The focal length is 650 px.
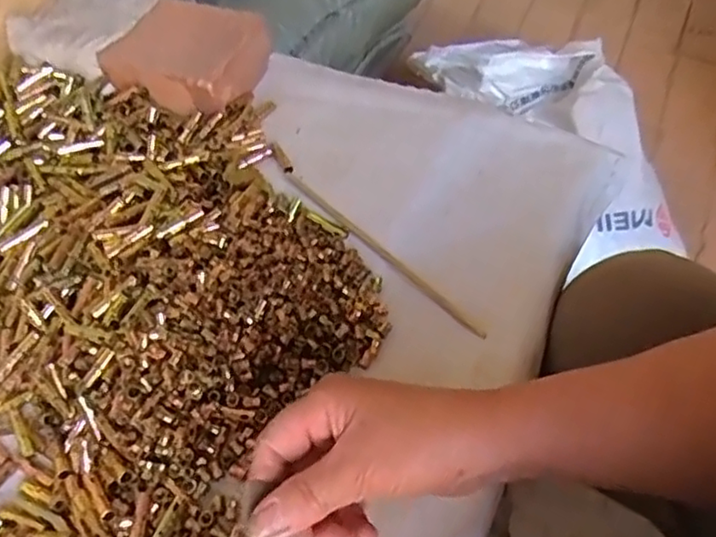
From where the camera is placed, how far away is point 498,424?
31.2cm

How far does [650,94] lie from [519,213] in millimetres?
1127

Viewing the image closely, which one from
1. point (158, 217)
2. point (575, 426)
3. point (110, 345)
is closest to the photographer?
point (575, 426)

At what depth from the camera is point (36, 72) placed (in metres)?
0.596

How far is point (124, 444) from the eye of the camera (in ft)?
1.403

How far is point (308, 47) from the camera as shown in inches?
41.65

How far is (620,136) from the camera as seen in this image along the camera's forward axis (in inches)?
39.63

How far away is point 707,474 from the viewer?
32.5 cm

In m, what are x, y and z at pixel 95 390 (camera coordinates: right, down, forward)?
(-0.182, 0.084, 0.453)

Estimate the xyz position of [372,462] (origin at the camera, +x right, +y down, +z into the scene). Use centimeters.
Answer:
(0.7, 9.1, 30.8)

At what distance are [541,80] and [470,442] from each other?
3.037 ft

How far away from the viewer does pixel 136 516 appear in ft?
1.328

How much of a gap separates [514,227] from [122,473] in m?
0.329

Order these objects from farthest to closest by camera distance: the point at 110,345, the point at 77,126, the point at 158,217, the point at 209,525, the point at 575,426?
the point at 77,126
the point at 158,217
the point at 110,345
the point at 209,525
the point at 575,426

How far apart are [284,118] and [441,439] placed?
38.4 centimetres

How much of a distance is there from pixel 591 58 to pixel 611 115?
0.152 metres

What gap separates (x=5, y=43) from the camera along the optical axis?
62.0 cm

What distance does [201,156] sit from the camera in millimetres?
552

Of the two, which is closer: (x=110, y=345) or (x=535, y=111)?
(x=110, y=345)

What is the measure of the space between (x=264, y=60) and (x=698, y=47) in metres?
1.187

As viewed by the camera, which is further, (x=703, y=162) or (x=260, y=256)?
(x=703, y=162)

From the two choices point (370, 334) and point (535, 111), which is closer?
point (370, 334)

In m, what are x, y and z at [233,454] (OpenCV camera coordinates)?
(-0.082, 0.123, 0.431)
